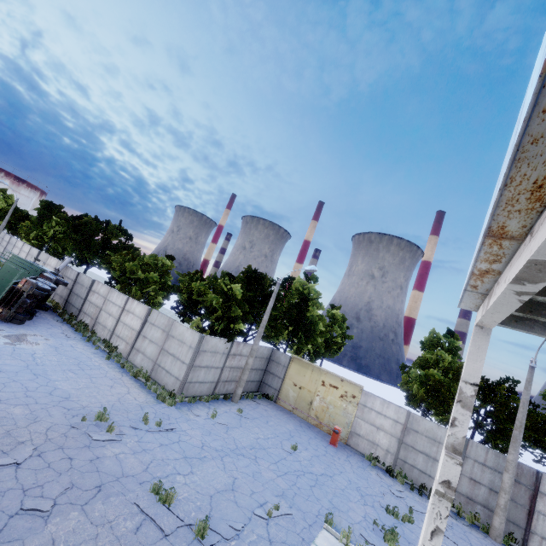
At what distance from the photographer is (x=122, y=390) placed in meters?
13.9

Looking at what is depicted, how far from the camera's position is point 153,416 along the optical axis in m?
12.6

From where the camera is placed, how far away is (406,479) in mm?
16109

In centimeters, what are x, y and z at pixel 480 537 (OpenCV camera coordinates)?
(983, 1249, 1291)

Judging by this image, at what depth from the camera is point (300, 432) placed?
1741cm

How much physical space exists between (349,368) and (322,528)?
70622 mm

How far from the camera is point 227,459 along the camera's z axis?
11398mm

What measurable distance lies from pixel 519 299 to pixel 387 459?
17490 mm

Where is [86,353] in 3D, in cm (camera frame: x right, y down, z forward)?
(-1155, 500, 1692)

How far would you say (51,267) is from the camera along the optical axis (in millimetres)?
28891

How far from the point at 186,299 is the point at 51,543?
17.3 meters

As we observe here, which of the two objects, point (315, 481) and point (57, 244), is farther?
point (57, 244)

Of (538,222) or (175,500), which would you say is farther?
(175,500)

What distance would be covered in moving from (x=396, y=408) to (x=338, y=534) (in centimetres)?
1001

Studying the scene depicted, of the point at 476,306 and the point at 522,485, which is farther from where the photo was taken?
the point at 522,485

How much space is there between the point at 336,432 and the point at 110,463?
42.8 feet

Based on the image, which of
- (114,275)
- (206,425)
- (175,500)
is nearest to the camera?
(175,500)

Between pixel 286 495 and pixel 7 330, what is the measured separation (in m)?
17.6

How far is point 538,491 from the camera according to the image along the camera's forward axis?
1354 centimetres

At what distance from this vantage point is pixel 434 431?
1608 cm

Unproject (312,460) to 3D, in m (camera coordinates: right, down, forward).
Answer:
(2.06, 9.74, 14.20)

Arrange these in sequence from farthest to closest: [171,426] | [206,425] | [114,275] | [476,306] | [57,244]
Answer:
[57,244]
[114,275]
[206,425]
[171,426]
[476,306]

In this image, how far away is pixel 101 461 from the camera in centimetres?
866
